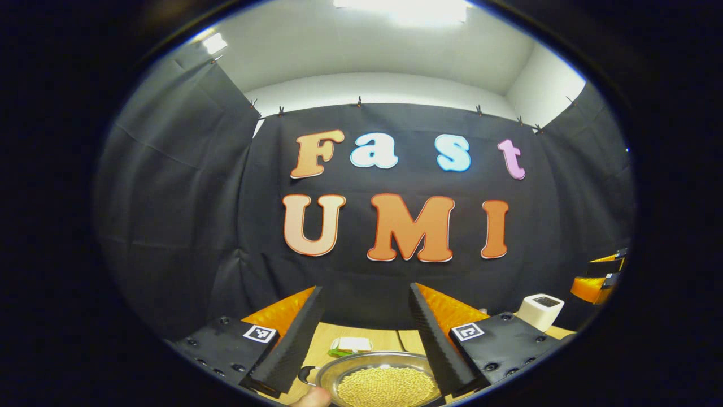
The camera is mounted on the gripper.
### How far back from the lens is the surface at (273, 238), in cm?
Estimated at 80.8 centimeters.

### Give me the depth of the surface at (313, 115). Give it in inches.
The depth is 37.5 inches.

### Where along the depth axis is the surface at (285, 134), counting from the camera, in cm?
Approximately 92.7 centimeters.

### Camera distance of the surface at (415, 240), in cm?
Approximately 69.2 centimeters.

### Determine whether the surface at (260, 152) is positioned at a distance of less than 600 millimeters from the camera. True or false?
False.

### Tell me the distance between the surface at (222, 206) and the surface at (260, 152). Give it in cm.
I get 40.6 centimeters.

